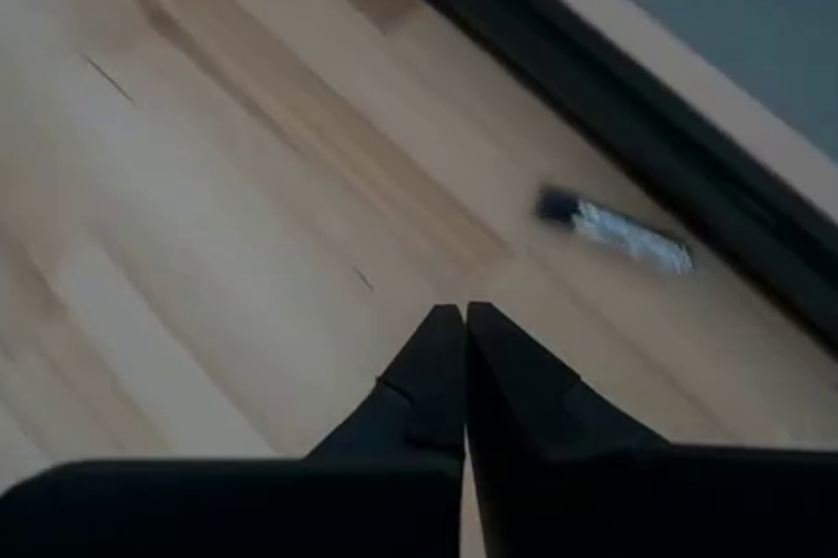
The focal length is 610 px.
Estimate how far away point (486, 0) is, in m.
0.18
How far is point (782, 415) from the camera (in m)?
0.16
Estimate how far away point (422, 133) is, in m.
0.19
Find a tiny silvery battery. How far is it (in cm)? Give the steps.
Position in the image: (566, 209)
Opposite edges: (540, 198), (693, 263)
Apparent size = sqrt((693 - 540)^2 + (263 - 198)^2) = 166 px
Real size: about 4.6 cm
Distance = focal length * real size / apparent size = 610 * 4.6 / 166 = 16.9 cm
